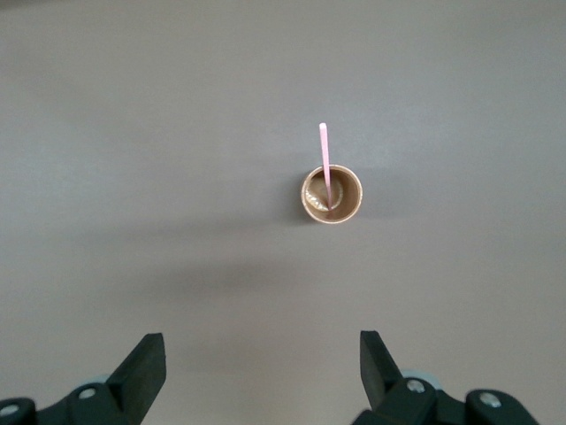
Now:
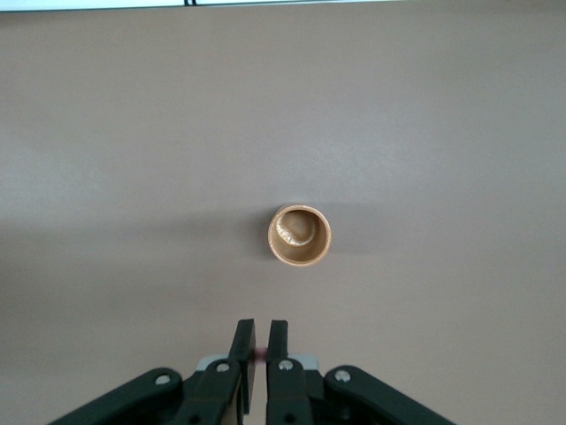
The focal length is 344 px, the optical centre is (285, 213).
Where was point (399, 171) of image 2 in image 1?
[423, 135]
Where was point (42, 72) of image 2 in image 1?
[74, 47]
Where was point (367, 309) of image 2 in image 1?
[394, 271]
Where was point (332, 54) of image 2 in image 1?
[356, 20]
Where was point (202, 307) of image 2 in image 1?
[233, 273]
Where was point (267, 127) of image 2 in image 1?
[293, 95]
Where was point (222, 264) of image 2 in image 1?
[252, 230]
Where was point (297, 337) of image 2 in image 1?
[326, 300]
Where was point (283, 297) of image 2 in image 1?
[312, 262]
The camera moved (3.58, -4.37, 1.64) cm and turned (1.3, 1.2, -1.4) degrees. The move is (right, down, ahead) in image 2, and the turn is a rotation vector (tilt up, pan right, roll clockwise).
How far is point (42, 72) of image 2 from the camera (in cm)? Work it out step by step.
In image 1: (74, 47)
Lens distortion: small
Without the rotation = (74, 47) rotated by (-1.3, -1.2, 1.4) degrees = (70, 49)
Shift in x = 70 - 42 = 28 px
Pixels from centre = 70 - 285 = -215 px
Depth = (focal length * move right - pixels from centre * move ahead) / shift = (344 * 3.58 - (-215) * 1.64) / 28 = (1231.52 - (-352.6)) / 28 = 1584.12 / 28 = 56.6 cm
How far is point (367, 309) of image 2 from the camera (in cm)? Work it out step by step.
In image 1: (394, 271)
Lens distortion: small
Without the rotation = (394, 271) rotated by (-1.3, -1.2, 1.4) degrees = (385, 281)
Shift in y = 281 - 309 = -28 px
Pixels from centre = 281 - 213 = 68 px
Depth = (focal length * move down - pixels from centre * move ahead) / shift = (344 * (-4.37) - 68 * 1.64) / (-28) = (-1503.28 - 111.52) / (-28) = -1614.8 / (-28) = 57.7 cm
